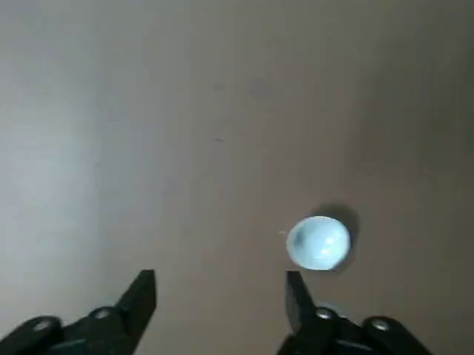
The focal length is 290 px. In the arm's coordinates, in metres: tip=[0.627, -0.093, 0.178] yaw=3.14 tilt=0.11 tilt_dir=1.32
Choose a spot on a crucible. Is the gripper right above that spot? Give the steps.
Crucible: pixel (318, 242)
Going straight down, the gripper lands at: (235, 193)
Error right in the picture ~ 0.094 m
Error up in the picture ~ -0.057 m
Picture right, in the arm's axes = (cos(yaw), sin(yaw)) = (cos(3.14), sin(3.14)) = (-1.000, 0.002)
Picture up, in the arm's axes = (-sin(yaw), cos(yaw)) = (-0.002, -1.000)
Move = error right * picture right + error up * picture up = 0.094 * (-1.000, 0.002) + (-0.057) * (-0.002, -1.000) = (-0.094, 0.057) m
Target = tip + move = (0.627, -0.093) + (-0.094, 0.057) = (0.533, -0.036) m
Length of the move = sqrt((-0.094)**2 + 0.057**2) = 0.110 m
Lined up (within 0.02 m)? 0.110 >= 0.02, so no
